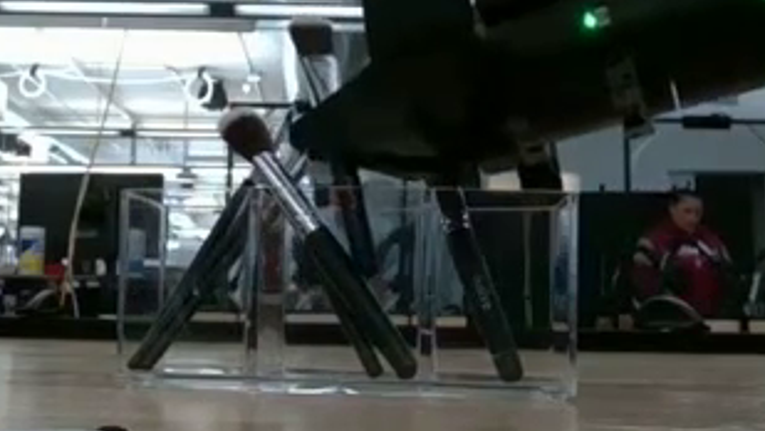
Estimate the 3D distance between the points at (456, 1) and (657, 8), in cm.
7.5
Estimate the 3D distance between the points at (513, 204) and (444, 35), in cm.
15.5
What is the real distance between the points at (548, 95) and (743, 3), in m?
0.07
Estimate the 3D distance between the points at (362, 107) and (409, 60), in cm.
8.8
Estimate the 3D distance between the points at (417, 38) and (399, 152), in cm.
8.6
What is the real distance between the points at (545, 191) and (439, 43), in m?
0.15
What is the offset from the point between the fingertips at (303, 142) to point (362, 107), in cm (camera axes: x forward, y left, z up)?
-3.4, -2.5, 1.1
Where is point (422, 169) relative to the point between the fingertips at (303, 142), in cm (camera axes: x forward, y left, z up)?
-1.9, -5.2, -1.4
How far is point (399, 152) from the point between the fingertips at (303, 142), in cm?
5.9
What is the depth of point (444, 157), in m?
0.35
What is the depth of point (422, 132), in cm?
30.5
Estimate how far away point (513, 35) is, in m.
0.30
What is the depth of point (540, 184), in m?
0.37
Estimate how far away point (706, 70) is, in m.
0.28
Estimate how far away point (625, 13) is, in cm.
28.4
